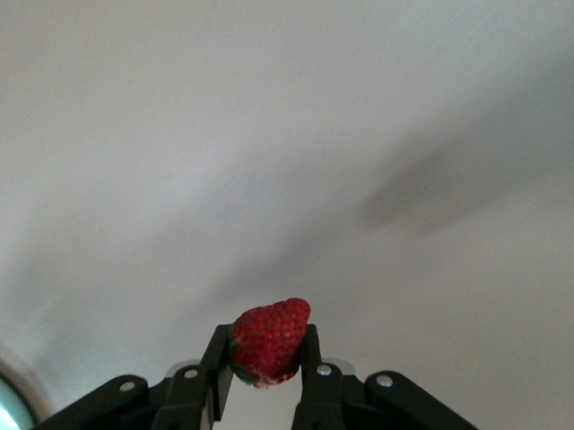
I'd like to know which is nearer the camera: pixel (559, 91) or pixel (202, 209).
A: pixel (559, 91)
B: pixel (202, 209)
A
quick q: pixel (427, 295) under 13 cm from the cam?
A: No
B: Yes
A
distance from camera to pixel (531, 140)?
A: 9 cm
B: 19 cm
B
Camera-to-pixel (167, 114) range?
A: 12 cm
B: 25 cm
B
